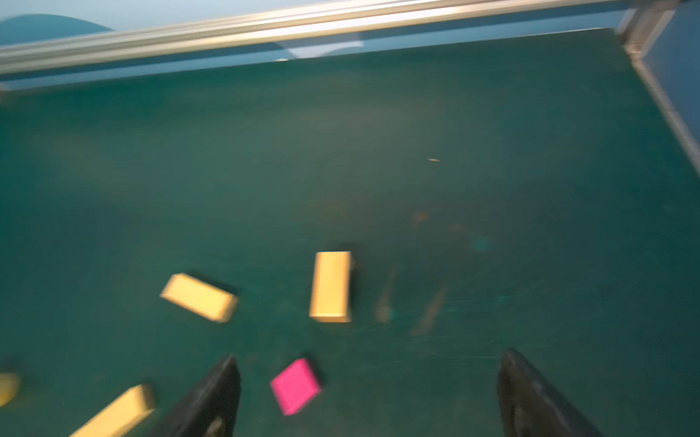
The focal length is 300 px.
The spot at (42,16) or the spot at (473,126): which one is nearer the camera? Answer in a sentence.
Checking the spot at (42,16) against the spot at (473,126), the one with less depth is the spot at (473,126).
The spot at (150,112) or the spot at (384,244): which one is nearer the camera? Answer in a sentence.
Checking the spot at (150,112) against the spot at (384,244), the one with less depth is the spot at (384,244).
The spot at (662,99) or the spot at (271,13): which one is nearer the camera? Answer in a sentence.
Checking the spot at (662,99) against the spot at (271,13), the one with less depth is the spot at (662,99).
